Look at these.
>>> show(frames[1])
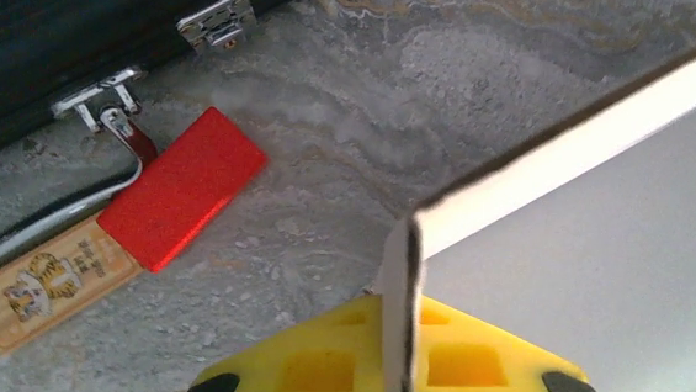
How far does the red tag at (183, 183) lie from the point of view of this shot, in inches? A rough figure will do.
7
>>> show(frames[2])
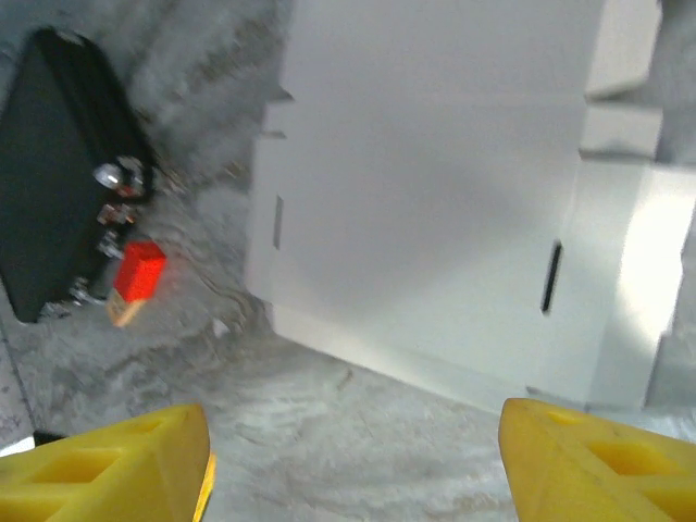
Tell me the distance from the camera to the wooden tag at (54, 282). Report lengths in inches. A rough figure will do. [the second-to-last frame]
7
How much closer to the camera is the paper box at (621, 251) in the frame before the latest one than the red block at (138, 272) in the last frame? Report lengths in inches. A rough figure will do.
8
